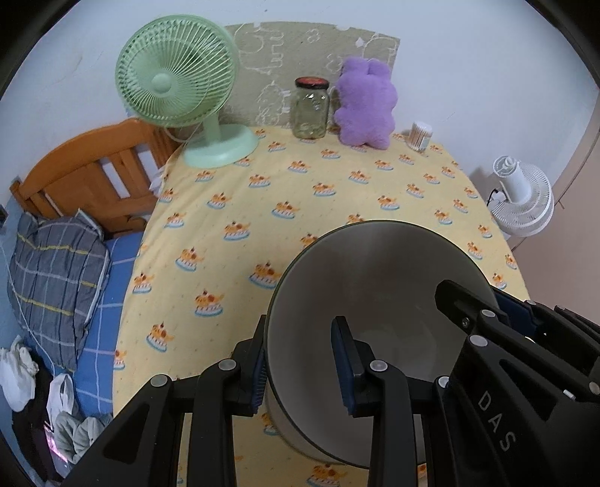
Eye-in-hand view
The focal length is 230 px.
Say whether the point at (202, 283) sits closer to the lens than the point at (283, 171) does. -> yes
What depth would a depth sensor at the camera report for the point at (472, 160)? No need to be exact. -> 60 cm
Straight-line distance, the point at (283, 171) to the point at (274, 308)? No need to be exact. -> 36 cm
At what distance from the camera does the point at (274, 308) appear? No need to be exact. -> 10 cm
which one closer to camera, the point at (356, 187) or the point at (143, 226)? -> the point at (356, 187)
